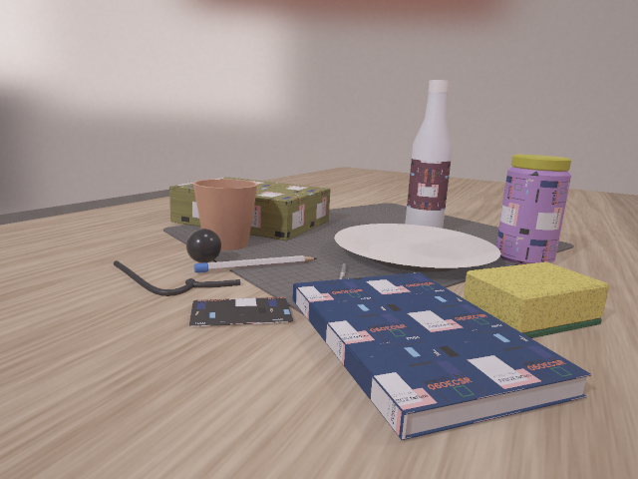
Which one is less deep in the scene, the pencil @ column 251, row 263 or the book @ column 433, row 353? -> the book
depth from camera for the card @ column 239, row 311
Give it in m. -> around 0.397 m
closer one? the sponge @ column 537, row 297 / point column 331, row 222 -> the sponge @ column 537, row 297
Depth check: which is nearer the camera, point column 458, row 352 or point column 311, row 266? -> point column 458, row 352
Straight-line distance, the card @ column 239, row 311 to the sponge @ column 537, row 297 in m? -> around 0.251 m
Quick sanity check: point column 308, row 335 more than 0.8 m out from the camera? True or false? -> false
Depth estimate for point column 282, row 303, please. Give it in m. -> around 0.418 m
